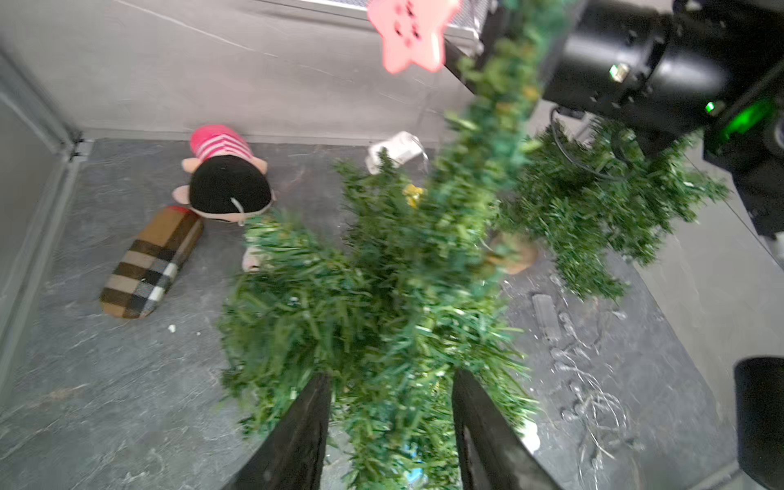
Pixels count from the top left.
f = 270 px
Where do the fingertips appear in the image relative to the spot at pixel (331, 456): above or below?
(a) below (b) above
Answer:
(b)
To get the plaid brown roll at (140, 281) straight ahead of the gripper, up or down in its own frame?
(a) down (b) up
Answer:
(a)
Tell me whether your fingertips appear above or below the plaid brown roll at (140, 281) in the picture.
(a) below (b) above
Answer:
(a)
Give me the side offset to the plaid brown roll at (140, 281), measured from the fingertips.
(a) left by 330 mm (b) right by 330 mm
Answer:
(a)
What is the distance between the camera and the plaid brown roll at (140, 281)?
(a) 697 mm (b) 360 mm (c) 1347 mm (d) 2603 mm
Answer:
(b)
